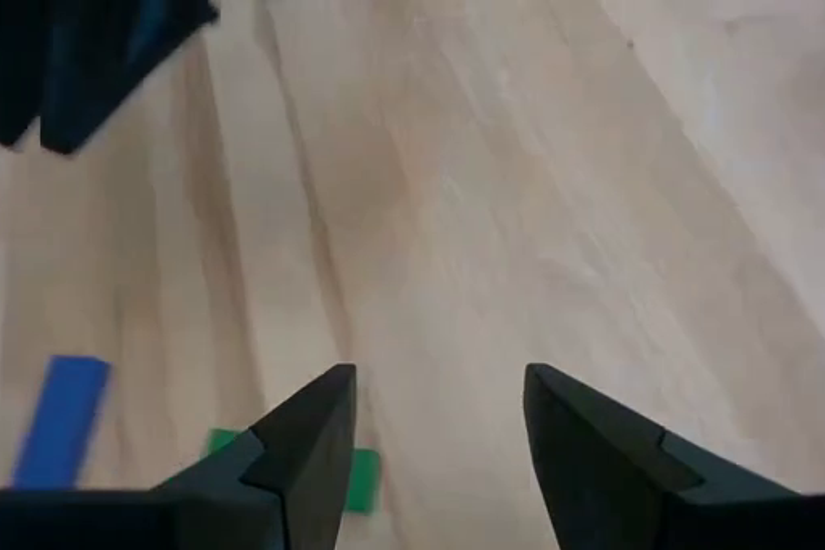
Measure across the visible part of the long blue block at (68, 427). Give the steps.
Physical span ≈ 2.9 cm
Endpoints: (34, 416), (90, 435)
Span in the image = √((90 - 34)² + (435 - 416)²) = 59 px
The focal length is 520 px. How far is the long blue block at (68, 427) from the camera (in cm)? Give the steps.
Distance = focal length · physical span / span in the image = 520 · 2.9 / 59 = 25.6 cm
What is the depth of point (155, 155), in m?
0.312
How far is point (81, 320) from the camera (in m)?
0.275
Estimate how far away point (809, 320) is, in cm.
21.4
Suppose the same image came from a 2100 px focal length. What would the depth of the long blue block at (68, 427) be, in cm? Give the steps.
Distance = focal length · physical span / span in the image = 2100 · 2.9 / 59 = 103.2 cm
